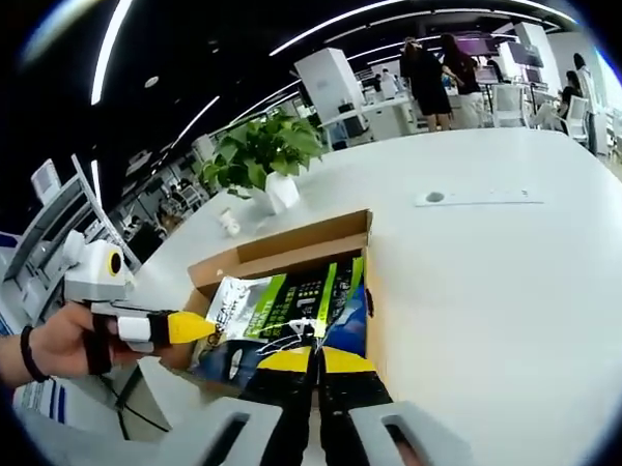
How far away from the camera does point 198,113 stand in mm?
4565

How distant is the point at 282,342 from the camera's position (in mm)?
132

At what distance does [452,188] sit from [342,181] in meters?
0.36

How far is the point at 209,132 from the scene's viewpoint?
544.7 centimetres

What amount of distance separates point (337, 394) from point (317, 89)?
589.2 centimetres

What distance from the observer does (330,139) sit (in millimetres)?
4118

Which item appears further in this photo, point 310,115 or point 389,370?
point 310,115

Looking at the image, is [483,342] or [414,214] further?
[414,214]

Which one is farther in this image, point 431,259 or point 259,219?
point 259,219

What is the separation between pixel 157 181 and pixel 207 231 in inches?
225.14

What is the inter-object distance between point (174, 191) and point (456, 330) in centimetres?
606.1

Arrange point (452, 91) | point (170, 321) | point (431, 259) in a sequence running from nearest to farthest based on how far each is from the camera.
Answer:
point (170, 321)
point (431, 259)
point (452, 91)

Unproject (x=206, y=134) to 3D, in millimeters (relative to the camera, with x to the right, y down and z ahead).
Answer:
(-3058, -2953, 5473)

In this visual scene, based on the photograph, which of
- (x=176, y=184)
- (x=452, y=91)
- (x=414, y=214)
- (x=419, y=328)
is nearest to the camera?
(x=419, y=328)

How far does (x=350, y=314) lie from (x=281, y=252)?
0.852 feet

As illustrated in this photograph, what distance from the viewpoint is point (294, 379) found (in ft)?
0.23

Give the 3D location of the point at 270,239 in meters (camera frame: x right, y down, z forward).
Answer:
(-0.084, 0.014, 0.444)

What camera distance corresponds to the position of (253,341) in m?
0.15

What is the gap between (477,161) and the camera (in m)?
0.45

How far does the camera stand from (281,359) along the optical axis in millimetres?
86

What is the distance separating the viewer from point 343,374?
76 millimetres

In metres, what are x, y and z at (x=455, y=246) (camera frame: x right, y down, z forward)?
(0.220, 0.019, 0.282)

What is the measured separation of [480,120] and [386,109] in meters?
1.29
